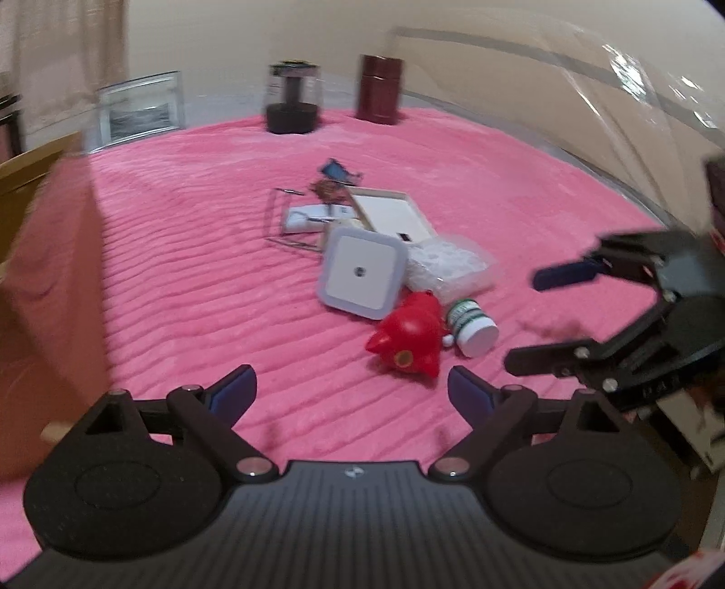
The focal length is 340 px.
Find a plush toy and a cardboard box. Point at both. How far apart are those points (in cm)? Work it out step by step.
Plush toy: at (406, 340), depth ≈ 20.9 cm
Cardboard box: at (69, 363), depth ≈ 12.3 cm
Difference across the image ≈ 17.8 cm
Depth difference = 20.9 − 12.3 = 8.6 cm
Total distance = √(difference across the image² + depth difference²) = √(17.8² + 8.6²) = 19.8 cm
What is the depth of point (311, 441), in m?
0.18
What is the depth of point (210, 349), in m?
0.22
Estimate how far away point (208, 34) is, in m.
0.95
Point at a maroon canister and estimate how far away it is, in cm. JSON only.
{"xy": [381, 74], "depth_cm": 69.6}
